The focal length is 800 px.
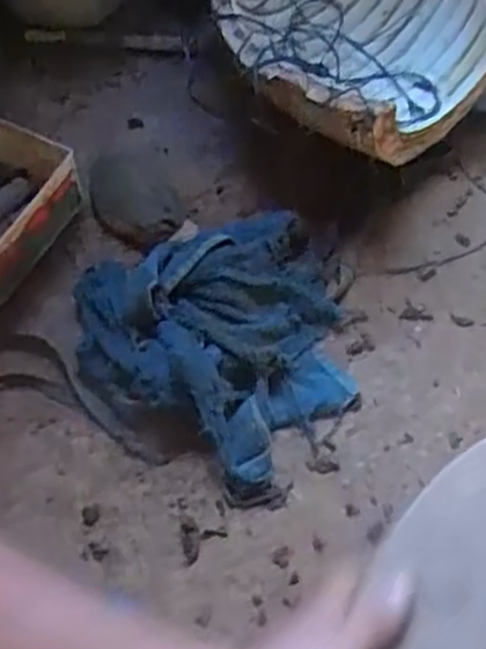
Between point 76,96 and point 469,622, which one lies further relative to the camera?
point 76,96

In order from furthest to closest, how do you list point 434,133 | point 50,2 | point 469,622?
point 50,2
point 434,133
point 469,622

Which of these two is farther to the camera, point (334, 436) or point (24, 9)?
point (24, 9)

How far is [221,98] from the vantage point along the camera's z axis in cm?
86.0

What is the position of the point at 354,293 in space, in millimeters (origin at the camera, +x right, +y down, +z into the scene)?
(120, -34, 858)

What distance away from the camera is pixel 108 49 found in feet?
3.169

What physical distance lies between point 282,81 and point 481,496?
475mm

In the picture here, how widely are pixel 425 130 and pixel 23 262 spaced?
0.468 m

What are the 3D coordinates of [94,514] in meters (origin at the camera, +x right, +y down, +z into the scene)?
(-0.136, 0.173, 0.756)

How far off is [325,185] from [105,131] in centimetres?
27.3

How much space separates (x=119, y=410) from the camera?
781mm

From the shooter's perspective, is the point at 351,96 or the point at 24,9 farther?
the point at 24,9

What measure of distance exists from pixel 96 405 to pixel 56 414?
40 millimetres

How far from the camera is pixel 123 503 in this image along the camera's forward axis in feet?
2.495

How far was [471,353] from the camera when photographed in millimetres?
835

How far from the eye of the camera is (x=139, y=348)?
78.1 centimetres

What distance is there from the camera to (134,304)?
0.789 m

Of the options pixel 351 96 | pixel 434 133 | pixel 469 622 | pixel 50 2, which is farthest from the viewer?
pixel 50 2

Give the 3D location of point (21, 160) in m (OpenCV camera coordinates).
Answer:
(-0.237, -0.176, 0.858)

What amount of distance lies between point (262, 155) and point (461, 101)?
0.239 metres

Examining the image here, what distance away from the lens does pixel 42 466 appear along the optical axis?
2.527ft

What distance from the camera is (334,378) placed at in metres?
0.821

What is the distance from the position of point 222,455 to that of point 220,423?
1.15 inches
